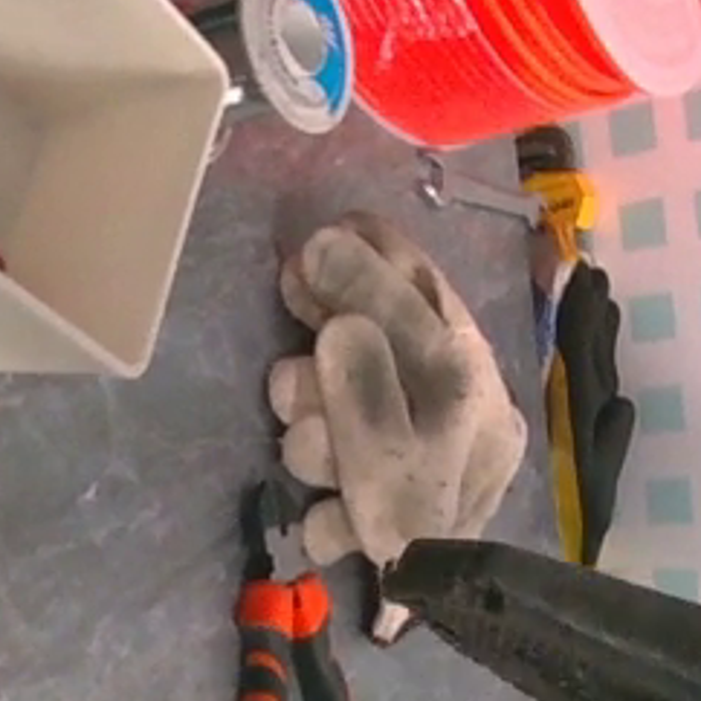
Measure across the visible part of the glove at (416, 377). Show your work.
Physical size ≈ 9.5 cm
Opposite edges: (275, 411), (495, 358)
Size in the image = √((495 - 275)² + (411 - 358)²) = 226 px
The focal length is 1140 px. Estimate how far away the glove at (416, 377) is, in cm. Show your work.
Distance from the camera = focal length × physical size / size in the image = 1140 × 9.5 / 226 = 47.9 cm
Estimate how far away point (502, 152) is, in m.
0.659
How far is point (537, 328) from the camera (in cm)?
68.3
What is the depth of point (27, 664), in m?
0.356
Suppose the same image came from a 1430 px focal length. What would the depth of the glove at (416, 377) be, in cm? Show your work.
Distance from the camera = focal length × physical size / size in the image = 1430 × 9.5 / 226 = 60.1 cm
